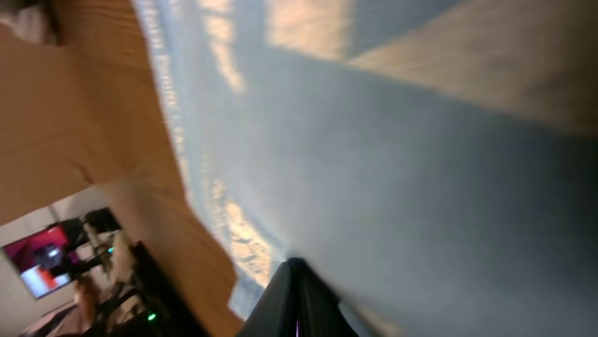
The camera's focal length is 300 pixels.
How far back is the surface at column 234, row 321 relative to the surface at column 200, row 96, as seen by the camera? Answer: 10.4 cm
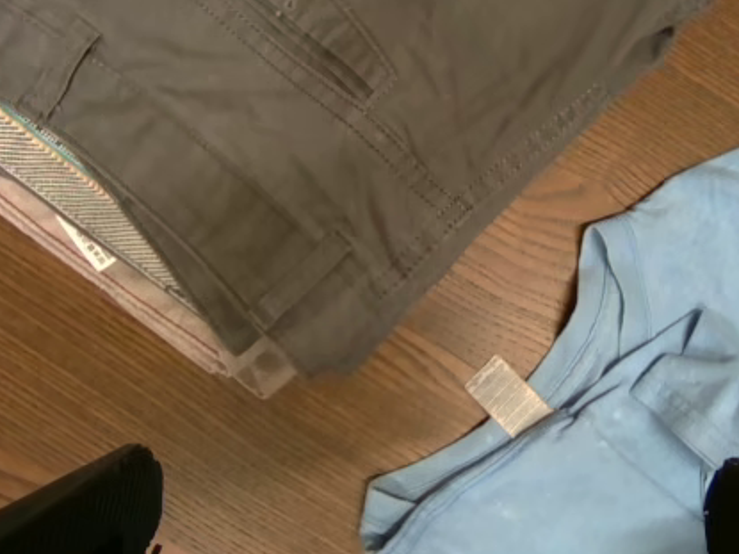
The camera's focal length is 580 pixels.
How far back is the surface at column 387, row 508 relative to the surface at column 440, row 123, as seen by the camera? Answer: 7.4 cm
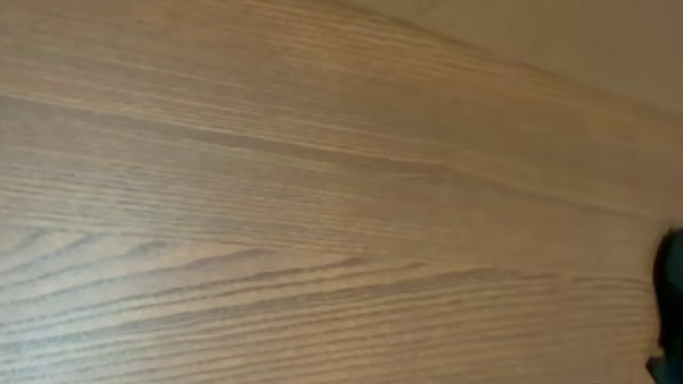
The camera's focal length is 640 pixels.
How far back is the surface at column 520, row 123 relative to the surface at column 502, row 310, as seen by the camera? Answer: 11.0 cm
